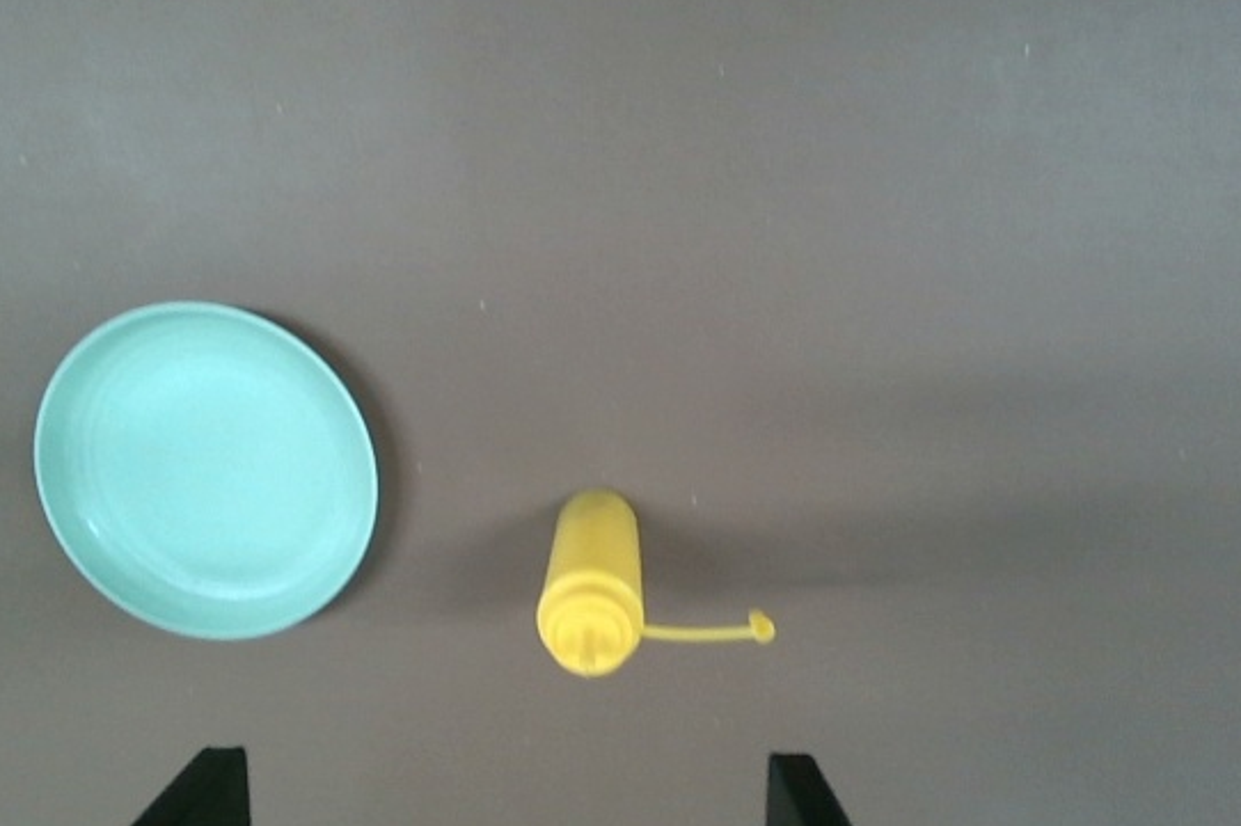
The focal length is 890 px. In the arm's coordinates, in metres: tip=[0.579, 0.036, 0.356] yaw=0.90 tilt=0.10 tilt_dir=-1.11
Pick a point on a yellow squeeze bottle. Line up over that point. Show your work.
Yellow squeeze bottle: at (591, 607)
Going straight down, the gripper lands at: (574, 426)
Error right in the picture ≈ 0.012 m
Error up in the picture ≈ -0.052 m
Picture right, in the arm's axes = (cos(yaw), sin(yaw)) = (cos(0.90), sin(0.90)) = (0.622, 0.783)
Picture up, in the arm's axes = (-sin(yaw), cos(yaw)) = (-0.783, 0.622)
Move = error right · picture right + error up · picture up = 0.012 · (0.622, 0.783) + (-0.052) · (-0.783, 0.622) = (0.048, -0.023) m
Target = tip + move = (0.579, 0.036) + (0.048, -0.023) = (0.627, 0.013) m
Distance to move = √(0.048² + (-0.023)²) = 0.053 m
Lined up to begin with (within 0.02 m)? 0.053 ≥ 0.02, so no
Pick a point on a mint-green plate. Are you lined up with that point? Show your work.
Mint-green plate: at (204, 456)
Going straight down, the gripper lands at: (574, 426)
Error right in the picture ≈ -0.218 m
Error up in the picture ≈ -0.015 m
Picture right, in the arm's axes = (cos(yaw), sin(yaw)) = (cos(0.90), sin(0.90)) = (0.622, 0.783)
Picture up, in the arm's axes = (-sin(yaw), cos(yaw)) = (-0.783, 0.622)
Move = error right · picture right + error up · picture up = -0.218 · (0.622, 0.783) + (-0.015) · (-0.783, 0.622) = (-0.124, -0.180) m
Target = tip + move = (0.579, 0.036) + (-0.124, -0.180) = (0.455, -0.144) m
Distance to move = √((-0.124)² + (-0.180)²) = 0.219 m
Lined up (within 0.02 m)? 0.219 ≥ 0.02, so no
